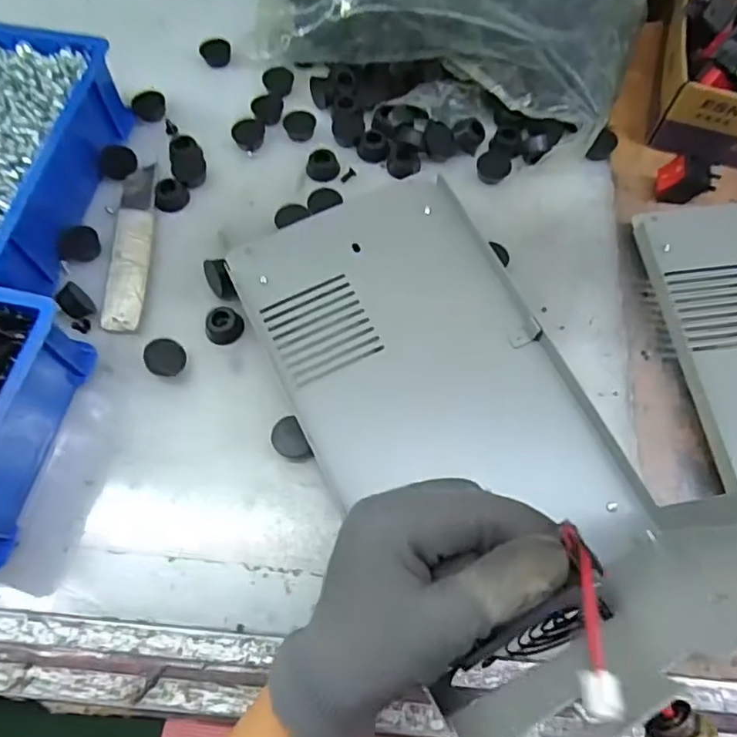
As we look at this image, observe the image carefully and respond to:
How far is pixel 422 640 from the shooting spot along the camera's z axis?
21.9 cm

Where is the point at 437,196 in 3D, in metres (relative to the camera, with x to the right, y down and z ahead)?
(0.046, -0.115, 0.380)

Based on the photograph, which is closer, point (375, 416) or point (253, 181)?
point (375, 416)

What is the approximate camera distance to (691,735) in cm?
20.9

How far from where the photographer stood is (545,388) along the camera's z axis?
1.118 ft

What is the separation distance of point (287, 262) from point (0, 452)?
193 mm

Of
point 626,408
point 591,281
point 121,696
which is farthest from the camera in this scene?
point 591,281

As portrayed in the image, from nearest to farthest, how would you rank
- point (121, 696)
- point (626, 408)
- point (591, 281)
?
point (121, 696)
point (626, 408)
point (591, 281)

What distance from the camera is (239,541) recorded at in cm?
32.5

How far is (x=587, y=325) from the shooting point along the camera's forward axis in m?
0.375

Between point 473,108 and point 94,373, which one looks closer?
point 94,373

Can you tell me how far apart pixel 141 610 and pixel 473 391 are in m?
0.225

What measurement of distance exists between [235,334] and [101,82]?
201 mm

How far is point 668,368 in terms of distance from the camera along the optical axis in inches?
14.20

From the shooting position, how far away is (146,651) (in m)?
0.302

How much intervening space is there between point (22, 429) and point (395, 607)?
227mm

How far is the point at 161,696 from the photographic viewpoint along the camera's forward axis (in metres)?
0.295

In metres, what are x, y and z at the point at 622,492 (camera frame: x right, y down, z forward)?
(0.142, 0.069, 0.317)

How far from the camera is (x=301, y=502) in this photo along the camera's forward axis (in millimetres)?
333

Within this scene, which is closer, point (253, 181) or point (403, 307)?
point (403, 307)

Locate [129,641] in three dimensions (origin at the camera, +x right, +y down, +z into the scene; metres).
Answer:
(-0.127, 0.145, 0.305)

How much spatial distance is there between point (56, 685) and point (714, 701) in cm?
34.0

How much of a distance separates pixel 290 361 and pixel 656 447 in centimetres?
22.8
